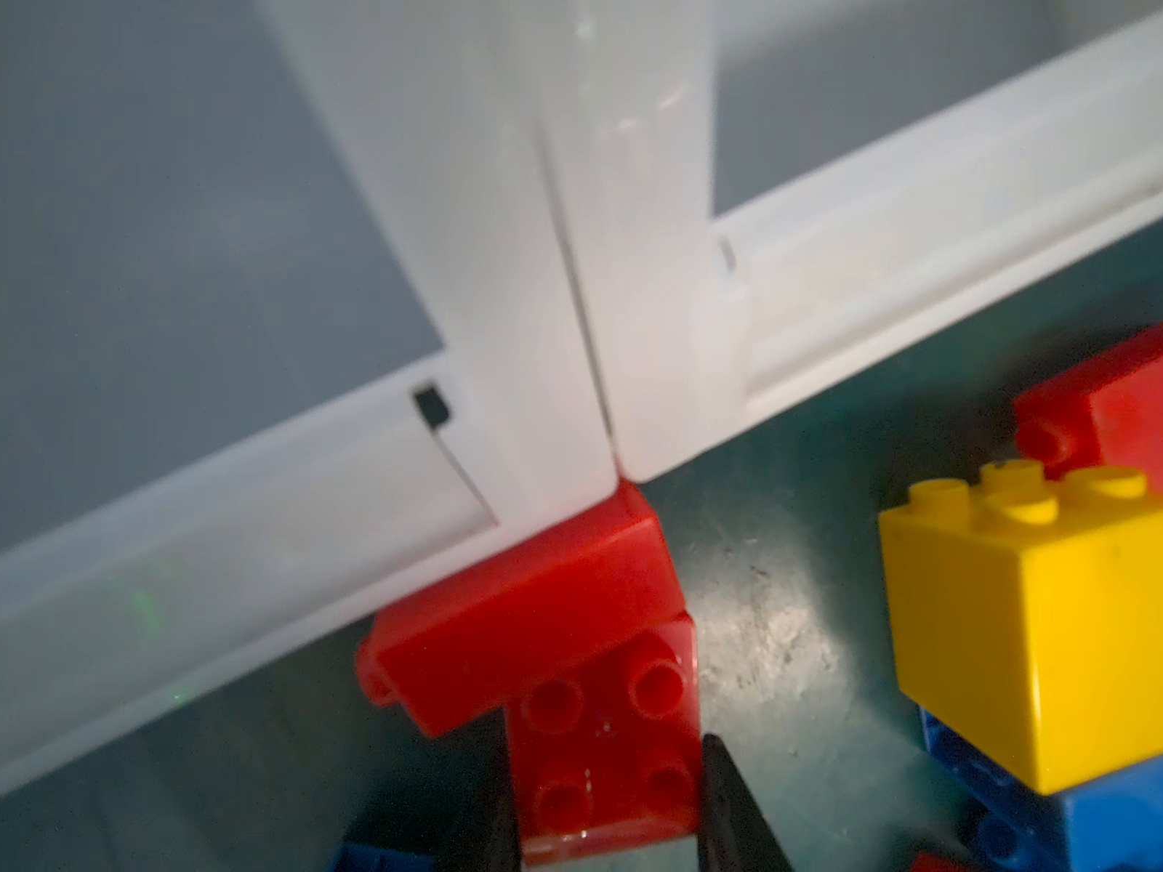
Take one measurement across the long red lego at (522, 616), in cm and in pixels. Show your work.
Physical size ≈ 4.7 cm
Endpoints: (369, 697), (663, 542)
Size in the image = √((663 - 369)² + (697 - 542)²) = 332 px
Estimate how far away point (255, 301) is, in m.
0.080
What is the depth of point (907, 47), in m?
0.088
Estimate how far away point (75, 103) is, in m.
0.073
